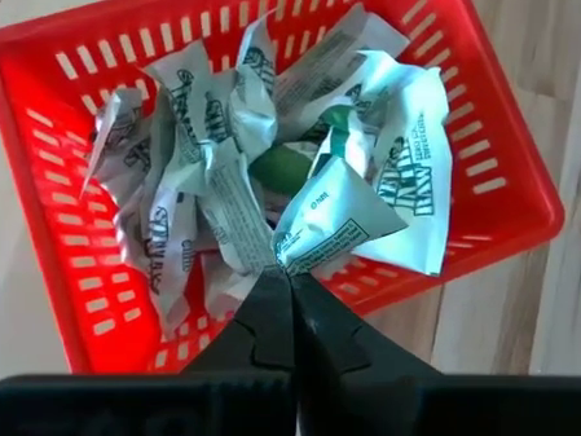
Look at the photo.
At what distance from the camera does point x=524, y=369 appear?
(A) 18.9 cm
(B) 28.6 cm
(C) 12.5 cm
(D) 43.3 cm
(A) 18.9 cm
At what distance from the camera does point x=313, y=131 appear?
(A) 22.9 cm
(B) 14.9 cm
(B) 14.9 cm
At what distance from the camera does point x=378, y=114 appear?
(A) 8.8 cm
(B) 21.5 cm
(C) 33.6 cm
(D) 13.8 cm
(D) 13.8 cm
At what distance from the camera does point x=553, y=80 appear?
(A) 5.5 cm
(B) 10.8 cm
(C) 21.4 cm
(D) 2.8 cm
(C) 21.4 cm
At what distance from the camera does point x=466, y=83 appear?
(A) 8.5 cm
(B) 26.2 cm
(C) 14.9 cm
(C) 14.9 cm
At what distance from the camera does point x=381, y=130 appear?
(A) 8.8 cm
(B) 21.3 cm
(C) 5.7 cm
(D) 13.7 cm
(D) 13.7 cm
